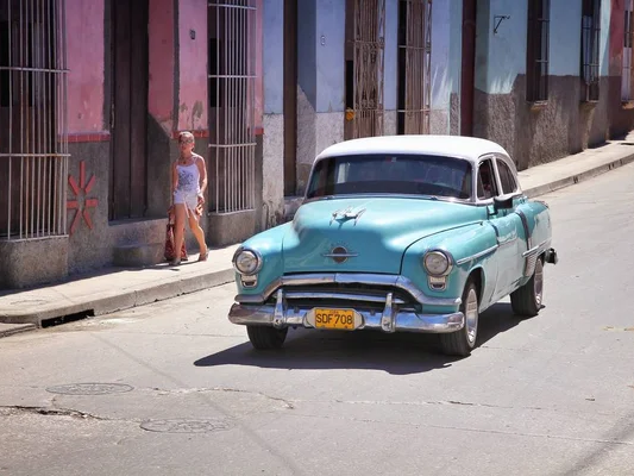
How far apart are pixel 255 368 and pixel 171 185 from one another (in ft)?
23.8

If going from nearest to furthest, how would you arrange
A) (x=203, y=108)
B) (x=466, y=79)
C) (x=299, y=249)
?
(x=299, y=249)
(x=203, y=108)
(x=466, y=79)

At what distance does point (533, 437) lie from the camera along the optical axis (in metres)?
8.04

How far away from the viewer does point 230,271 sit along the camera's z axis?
1606cm

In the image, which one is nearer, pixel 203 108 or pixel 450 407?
pixel 450 407

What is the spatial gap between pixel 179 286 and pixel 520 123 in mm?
16395

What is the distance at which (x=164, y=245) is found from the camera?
54.8 feet

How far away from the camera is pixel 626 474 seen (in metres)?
7.24

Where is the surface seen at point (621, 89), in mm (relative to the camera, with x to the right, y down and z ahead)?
(7943, -3863, 36787)

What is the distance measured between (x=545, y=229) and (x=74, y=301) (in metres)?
4.48

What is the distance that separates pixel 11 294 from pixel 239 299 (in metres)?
3.92

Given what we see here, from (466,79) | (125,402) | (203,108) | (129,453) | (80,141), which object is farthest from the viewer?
(466,79)

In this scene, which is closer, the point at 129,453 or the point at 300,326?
the point at 129,453

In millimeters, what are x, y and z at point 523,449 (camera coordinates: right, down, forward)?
(1136, 1159, 7749)

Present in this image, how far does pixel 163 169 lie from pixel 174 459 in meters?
10.3

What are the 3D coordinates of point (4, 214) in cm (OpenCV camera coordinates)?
(-318, -24, 1442)

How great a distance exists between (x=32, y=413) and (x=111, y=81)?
28.6 feet

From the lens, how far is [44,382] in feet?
31.9

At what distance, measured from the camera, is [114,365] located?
10.4 metres

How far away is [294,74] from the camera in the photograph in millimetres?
21318

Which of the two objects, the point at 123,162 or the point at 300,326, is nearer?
the point at 300,326

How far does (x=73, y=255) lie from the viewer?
50.6 ft

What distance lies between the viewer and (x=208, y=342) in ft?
37.9
